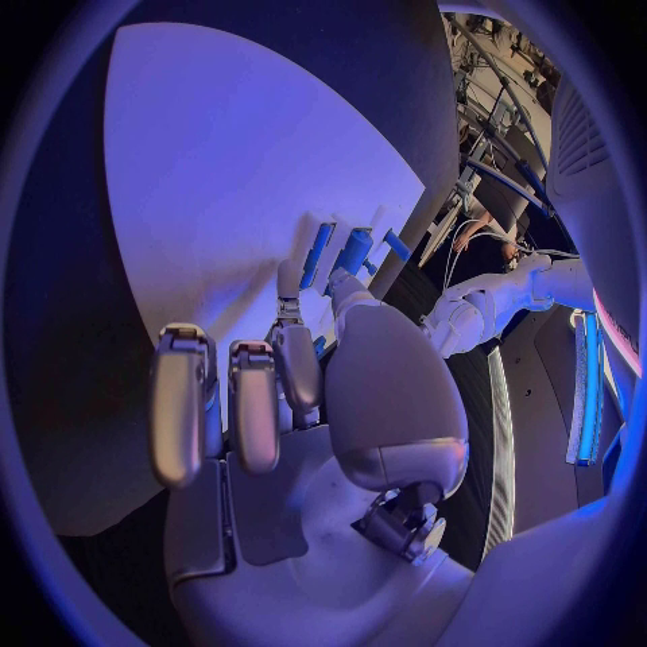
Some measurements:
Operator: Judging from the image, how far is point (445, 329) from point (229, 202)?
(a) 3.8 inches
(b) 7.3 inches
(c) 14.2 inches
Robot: (c)
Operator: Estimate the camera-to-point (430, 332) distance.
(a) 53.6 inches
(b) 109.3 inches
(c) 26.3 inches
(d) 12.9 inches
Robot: (d)
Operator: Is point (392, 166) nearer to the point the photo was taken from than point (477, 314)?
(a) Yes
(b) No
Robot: (a)
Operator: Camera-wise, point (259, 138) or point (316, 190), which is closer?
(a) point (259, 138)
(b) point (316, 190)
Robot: (a)
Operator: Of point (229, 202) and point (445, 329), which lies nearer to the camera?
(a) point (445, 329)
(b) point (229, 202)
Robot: (b)
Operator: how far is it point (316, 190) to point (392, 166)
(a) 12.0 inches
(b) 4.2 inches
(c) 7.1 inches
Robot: (b)
